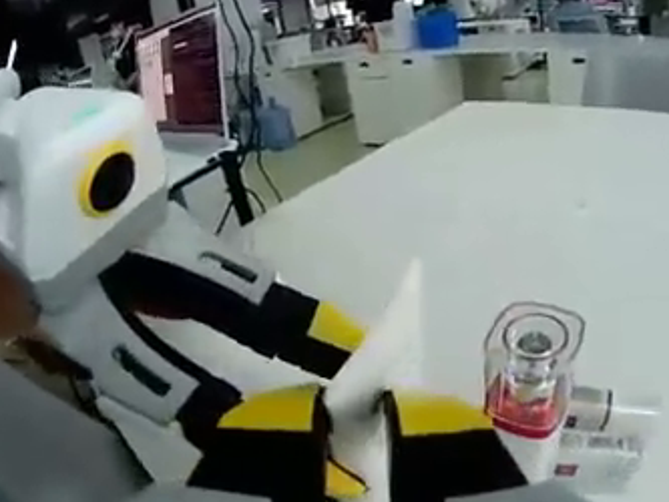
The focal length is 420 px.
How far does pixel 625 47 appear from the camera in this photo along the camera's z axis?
960 mm

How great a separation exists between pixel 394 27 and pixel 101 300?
313.5cm

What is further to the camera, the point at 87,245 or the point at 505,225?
the point at 505,225

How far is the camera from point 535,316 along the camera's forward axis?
16.4 centimetres

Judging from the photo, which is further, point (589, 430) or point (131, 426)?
point (131, 426)

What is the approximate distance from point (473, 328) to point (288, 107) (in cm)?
371.1

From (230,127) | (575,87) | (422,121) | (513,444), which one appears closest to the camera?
(513,444)

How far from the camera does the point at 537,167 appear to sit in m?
0.67

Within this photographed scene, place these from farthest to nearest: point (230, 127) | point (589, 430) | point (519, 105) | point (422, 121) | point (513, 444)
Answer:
point (422, 121)
point (519, 105)
point (230, 127)
point (589, 430)
point (513, 444)

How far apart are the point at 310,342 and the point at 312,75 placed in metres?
4.03

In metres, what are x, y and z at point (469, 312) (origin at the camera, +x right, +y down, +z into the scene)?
(0.135, 0.064, 0.412)

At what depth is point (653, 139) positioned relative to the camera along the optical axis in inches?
26.07

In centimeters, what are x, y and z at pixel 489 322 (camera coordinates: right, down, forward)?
(15.0, 7.3, 39.4)

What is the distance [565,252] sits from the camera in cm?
45.2

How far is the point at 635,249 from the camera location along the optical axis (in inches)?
16.31

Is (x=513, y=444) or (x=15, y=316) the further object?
(x=513, y=444)

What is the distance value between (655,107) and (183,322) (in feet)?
4.35

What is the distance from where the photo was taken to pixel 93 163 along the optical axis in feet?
0.39

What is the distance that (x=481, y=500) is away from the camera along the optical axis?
5.7cm

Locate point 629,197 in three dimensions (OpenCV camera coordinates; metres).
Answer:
(0.433, -0.067, 0.510)

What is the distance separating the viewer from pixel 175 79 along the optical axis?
0.71m

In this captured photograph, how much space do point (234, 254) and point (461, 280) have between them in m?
0.34

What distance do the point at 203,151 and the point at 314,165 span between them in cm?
255.1
